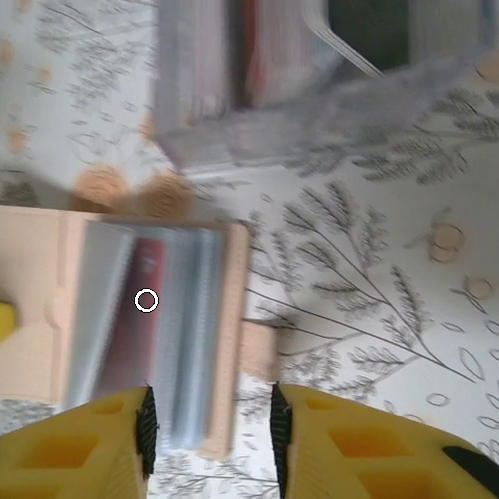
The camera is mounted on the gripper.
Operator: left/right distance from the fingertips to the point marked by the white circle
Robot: left: 2.6 centimetres
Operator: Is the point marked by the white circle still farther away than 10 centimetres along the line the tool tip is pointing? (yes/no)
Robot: no
